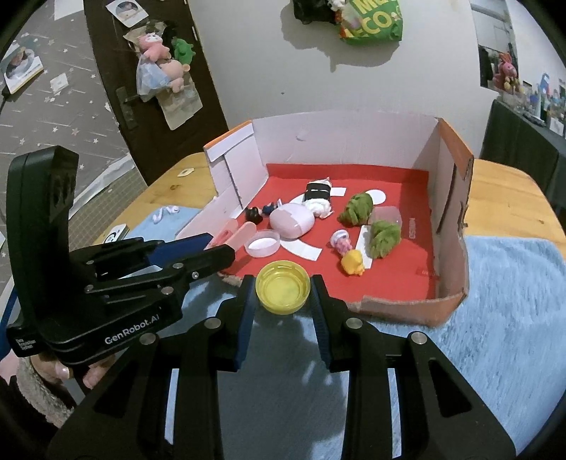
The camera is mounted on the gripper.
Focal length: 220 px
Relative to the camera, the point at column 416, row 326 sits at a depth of 14.0 centimeters.
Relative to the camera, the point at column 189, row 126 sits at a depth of 125.9 centimeters.
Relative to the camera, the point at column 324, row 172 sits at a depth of 32.0 centimeters.
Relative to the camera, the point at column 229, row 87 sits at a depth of 131.9 centimeters.
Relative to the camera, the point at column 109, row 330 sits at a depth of 6.4 centimeters.
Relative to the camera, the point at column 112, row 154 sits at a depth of 79.8 centimeters.
